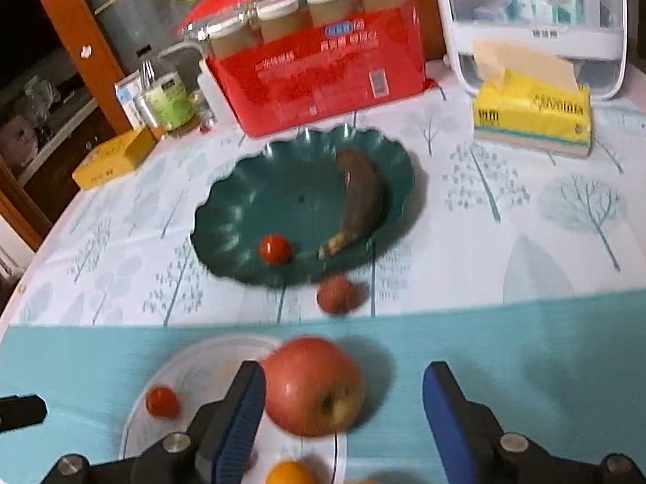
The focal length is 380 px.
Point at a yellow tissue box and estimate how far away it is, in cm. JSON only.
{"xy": [117, 157], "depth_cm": 59.7}
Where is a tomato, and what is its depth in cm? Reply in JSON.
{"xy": [162, 402], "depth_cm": 26.3}
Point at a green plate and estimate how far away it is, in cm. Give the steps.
Location: (288, 190)
Edges: (192, 245), (413, 170)
Apparent size = sqrt((413 - 192)^2 + (245 - 170)^2) = 233 px
True size ≈ 23.5 cm
Distance = focal length * true size / apparent size = 380 * 23.5 / 233 = 38.3 cm
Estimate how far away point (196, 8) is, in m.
0.39
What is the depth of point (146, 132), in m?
0.64
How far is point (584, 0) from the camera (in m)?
0.30
